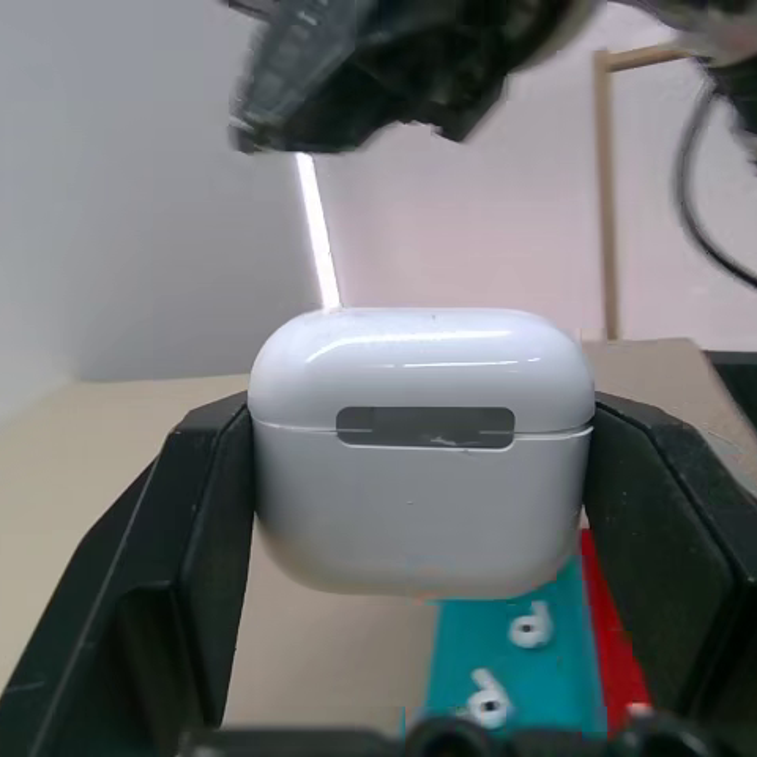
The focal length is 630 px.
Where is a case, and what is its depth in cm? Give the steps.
Position in the image: (421, 442)
Edges: (256, 453), (585, 453)
Apparent size = 585 - 256 = 329 px
Real size ≈ 4.6 cm
Depth = focal length * real size / apparent size = 630 * 4.6 / 329 = 8.8 cm
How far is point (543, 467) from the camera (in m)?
0.087
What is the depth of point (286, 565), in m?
0.095
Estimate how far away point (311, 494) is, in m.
0.089
